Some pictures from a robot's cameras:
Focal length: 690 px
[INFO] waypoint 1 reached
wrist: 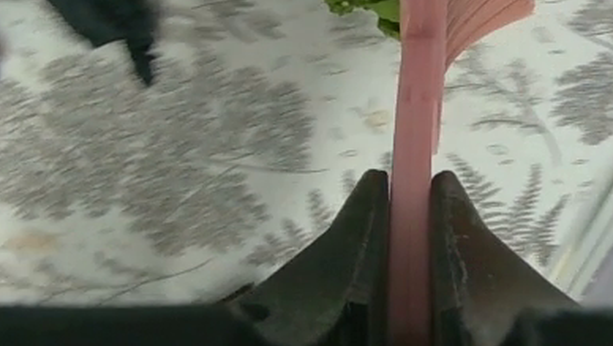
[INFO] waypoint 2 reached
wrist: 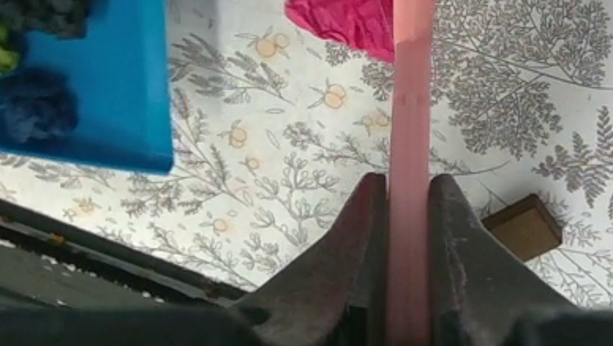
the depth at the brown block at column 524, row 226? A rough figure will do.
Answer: Close to 37 centimetres.
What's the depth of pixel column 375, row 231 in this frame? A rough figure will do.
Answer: The depth is 11 centimetres.
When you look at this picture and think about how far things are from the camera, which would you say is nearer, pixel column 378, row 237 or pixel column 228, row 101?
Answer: That's pixel column 378, row 237.
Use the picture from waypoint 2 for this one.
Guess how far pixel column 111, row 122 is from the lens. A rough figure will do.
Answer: It's roughly 37 centimetres from the lens.
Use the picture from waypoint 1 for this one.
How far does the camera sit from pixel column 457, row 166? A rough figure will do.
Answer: It's roughly 31 centimetres from the lens.
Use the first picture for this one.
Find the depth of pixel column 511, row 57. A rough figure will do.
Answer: Pixel column 511, row 57 sits about 27 centimetres away.
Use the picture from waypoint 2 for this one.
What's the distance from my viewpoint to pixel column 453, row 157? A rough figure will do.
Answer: Estimated at 38 centimetres.
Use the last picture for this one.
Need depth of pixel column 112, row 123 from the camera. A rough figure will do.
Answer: Roughly 37 centimetres from the viewpoint.
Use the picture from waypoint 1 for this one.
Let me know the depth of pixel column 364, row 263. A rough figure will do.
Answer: I'd say 9 centimetres.
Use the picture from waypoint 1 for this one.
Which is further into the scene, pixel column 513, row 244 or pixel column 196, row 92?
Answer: Pixel column 513, row 244, I'd say.
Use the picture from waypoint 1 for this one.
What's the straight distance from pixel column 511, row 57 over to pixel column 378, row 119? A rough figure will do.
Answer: Just about 6 centimetres.
